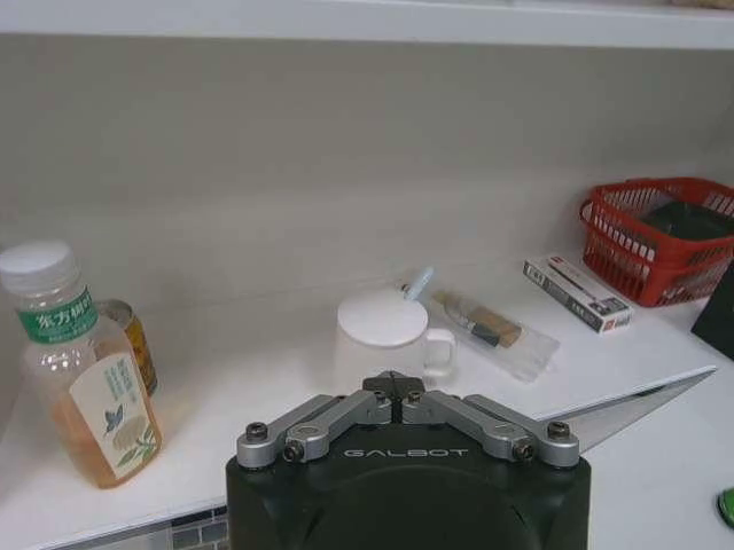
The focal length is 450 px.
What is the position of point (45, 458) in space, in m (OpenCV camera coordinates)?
(-0.275, 0.151, 0.383)

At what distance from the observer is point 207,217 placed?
505mm

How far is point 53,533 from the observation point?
0.335m

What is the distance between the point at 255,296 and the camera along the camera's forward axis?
0.584m

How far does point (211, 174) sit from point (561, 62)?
0.431 meters

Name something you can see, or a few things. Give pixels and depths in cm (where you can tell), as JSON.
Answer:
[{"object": "red basket", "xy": [662, 237], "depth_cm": 54.6}, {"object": "tea bottle", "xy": [79, 362], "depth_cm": 30.1}, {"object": "small can", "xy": [133, 337]}, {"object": "white lidded mug", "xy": [384, 335], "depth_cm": 39.4}]

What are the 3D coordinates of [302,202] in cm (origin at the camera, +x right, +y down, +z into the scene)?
(-7.7, -9.4, 53.1)

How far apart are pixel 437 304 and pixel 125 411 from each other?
36.5 centimetres

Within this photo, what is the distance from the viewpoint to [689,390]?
1.613ft

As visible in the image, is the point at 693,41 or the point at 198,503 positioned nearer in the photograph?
the point at 693,41

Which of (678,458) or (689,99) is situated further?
(689,99)

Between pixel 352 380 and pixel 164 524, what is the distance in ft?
0.612

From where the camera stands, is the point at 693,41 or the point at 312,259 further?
the point at 312,259

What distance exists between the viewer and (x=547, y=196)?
25.70 inches

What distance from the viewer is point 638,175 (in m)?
0.693

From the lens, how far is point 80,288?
294 mm

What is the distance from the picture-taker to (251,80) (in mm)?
441

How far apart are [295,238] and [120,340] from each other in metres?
0.266
